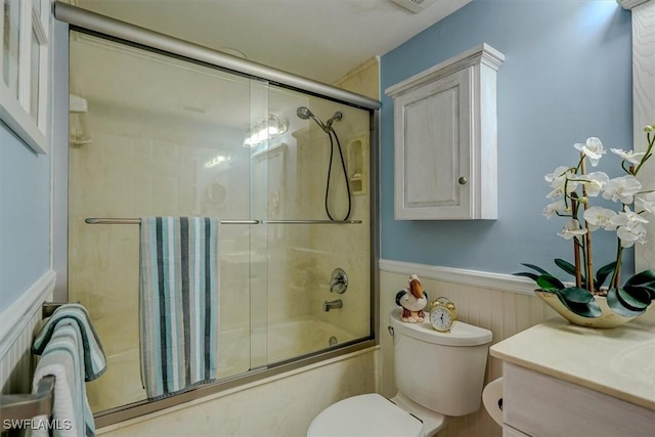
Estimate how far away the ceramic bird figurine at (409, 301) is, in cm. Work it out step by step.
Endpoints: (412, 274), (412, 322)
Real size ≈ 21.5 cm
Size in pixels = 322 - 274 = 48 px
Focal length ≈ 310 px
Distance = focal length · real size / size in pixels = 310 · 21.5 / 48 = 138.9 cm
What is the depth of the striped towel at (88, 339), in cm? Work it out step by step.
Endpoints: (38, 333), (106, 369)
Real size ≈ 19.1 cm
Size in pixels = √((106 - 38)² + (369 - 333)²) = 77 px
Distance = focal length · real size / size in pixels = 310 · 19.1 / 77 = 76.9 cm
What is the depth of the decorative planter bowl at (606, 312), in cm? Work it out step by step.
Endpoints: (548, 305), (640, 315)
Real size ≈ 26.0 cm
Size in pixels = √((640 - 548)² + (315 - 305)²) = 93 px
Distance = focal length · real size / size in pixels = 310 · 26.0 / 93 = 86.7 cm
